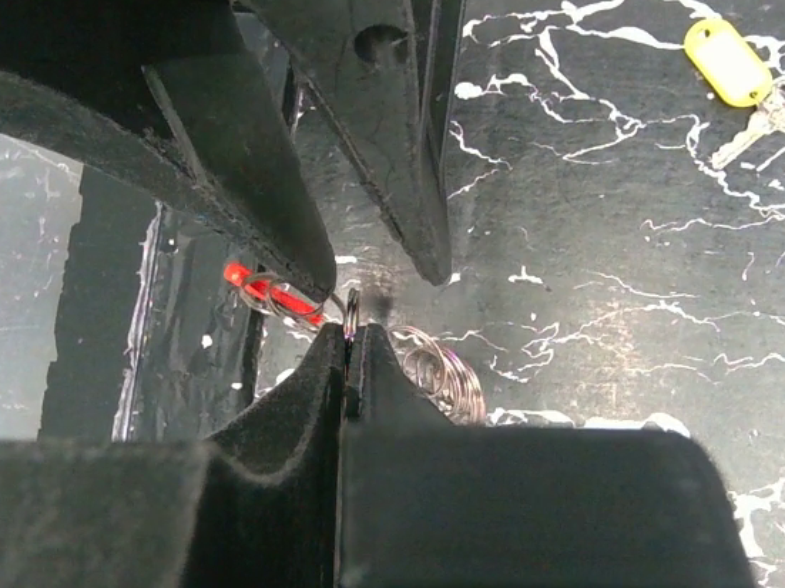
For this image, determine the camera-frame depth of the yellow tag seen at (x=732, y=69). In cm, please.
28.8
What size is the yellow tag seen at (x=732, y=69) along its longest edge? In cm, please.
4.8
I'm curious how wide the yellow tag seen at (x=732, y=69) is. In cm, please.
2.4
